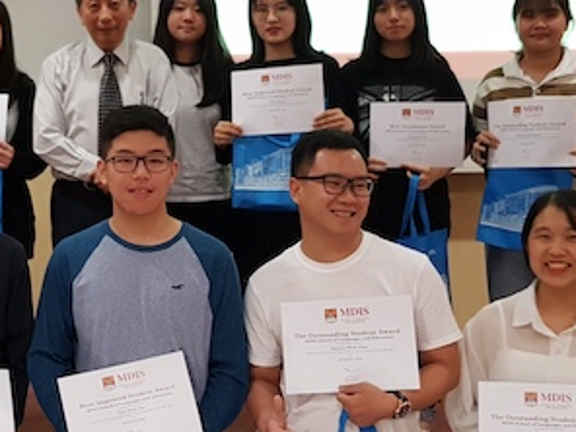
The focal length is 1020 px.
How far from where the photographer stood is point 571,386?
1.95 m

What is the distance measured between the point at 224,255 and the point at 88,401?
0.39m

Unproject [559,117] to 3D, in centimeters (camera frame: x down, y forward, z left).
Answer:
(-27, 294, -75)

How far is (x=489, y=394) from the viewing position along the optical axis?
1.96 metres

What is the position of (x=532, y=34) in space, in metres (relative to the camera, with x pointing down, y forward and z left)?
(-0.52, 3.04, -0.70)

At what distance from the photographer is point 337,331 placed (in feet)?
6.28

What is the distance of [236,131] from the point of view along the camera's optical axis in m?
2.85

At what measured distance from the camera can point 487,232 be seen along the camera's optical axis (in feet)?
10.0

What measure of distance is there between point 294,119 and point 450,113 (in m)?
0.45

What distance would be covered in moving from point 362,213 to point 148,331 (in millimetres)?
477

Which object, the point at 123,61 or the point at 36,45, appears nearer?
the point at 123,61

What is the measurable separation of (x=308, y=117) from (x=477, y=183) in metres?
1.79

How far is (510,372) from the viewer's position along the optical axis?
2067 mm

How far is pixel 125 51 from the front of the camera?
9.57 feet

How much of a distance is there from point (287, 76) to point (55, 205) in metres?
0.79

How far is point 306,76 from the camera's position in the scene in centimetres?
280

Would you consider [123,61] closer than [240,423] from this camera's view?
Yes

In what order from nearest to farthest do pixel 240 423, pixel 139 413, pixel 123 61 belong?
pixel 139 413
pixel 123 61
pixel 240 423

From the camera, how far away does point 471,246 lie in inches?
178

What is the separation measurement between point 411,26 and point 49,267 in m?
1.52

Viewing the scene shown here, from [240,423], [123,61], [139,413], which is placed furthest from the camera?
[240,423]

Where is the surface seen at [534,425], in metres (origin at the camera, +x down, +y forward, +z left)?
(0.39, 1.96, -0.45)

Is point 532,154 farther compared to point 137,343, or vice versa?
point 532,154
